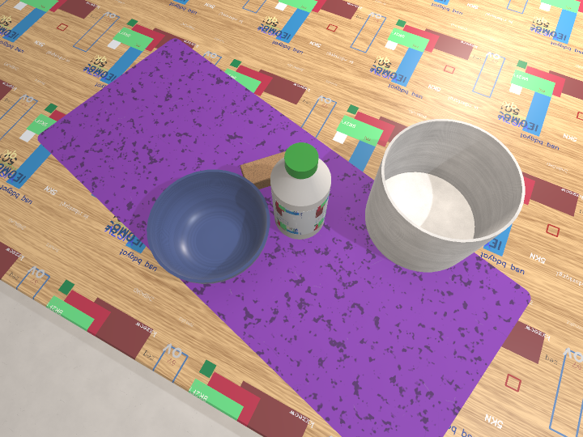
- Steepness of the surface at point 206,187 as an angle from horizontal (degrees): 65
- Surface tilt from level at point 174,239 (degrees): 50
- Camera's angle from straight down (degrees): 24
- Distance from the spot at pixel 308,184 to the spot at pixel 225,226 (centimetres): 13.7
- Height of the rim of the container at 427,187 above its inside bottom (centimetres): 9.7
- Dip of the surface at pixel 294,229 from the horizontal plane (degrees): 90
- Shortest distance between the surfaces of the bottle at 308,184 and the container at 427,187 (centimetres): 4.5
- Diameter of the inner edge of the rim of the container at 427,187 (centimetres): 12.6
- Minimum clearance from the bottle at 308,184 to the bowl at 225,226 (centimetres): 0.6
